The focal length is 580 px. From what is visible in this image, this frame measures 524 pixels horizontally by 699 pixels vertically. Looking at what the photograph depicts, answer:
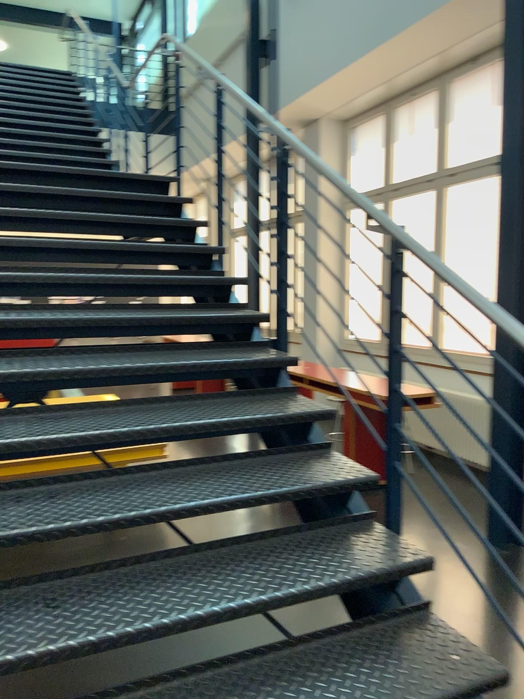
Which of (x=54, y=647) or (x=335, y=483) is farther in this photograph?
(x=335, y=483)

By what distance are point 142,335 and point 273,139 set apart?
1255 mm

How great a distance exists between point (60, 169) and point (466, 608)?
3652 millimetres

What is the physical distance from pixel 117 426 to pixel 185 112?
2.85m

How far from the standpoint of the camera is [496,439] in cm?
395

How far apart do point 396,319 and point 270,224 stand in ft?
3.95

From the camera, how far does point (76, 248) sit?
3.15m

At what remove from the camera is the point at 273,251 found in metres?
2.94

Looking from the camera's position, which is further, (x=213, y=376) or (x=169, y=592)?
(x=213, y=376)

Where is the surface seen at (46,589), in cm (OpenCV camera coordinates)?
(-57, 66, 155)

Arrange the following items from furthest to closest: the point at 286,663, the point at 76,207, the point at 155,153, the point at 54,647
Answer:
the point at 155,153 > the point at 76,207 > the point at 286,663 > the point at 54,647

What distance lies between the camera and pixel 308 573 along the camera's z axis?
1.65 meters

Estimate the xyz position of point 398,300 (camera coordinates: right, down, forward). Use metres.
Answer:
(0.47, -0.14, 1.98)

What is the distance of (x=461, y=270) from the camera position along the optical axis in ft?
13.1

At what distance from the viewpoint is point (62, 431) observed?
6.37ft

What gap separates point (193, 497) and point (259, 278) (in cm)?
148

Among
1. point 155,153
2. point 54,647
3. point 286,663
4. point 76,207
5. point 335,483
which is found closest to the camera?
point 54,647

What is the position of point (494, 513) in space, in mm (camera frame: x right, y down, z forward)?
(1533, 1127, 3826)

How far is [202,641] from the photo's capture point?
2670mm

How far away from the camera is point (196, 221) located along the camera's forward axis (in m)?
3.85

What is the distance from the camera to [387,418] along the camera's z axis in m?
2.02

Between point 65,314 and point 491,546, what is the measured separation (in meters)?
2.87

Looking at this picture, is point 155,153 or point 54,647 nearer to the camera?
point 54,647
